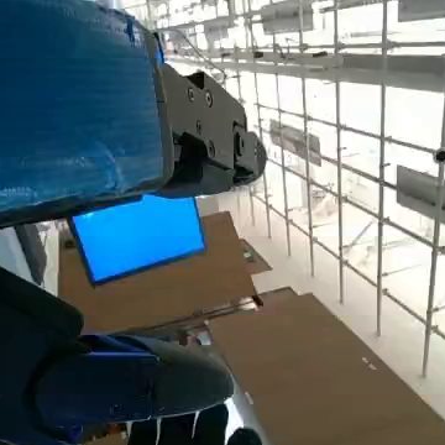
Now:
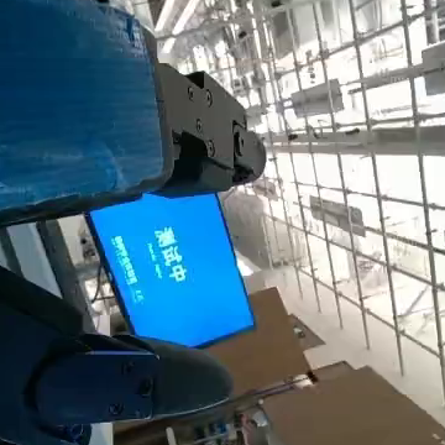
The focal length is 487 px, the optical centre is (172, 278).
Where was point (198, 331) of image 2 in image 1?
[148, 251]
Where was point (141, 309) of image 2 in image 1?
[90, 226]
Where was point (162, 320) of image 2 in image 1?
[112, 238]
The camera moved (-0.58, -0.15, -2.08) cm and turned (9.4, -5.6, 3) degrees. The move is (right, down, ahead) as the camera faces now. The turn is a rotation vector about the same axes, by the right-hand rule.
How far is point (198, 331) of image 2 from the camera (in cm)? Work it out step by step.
Same point in image 1: (148, 251)
Lens distortion: small
With the camera's turn undone = (148, 251) rotated by (-9.4, 5.6, -3) degrees = (196, 331)
Parallax in x = 196 - 198 = -2 px, too small to triangulate
Depth ≈ 132.8 cm
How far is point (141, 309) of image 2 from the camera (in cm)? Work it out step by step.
Same point in image 1: (90, 226)
Lens distortion: small
With the camera's turn undone = (90, 226) rotated by (-9.4, 5.6, -3) degrees = (138, 309)
Parallax in x = 138 - 141 = -3 px, too small to triangulate
Depth ≈ 128.3 cm
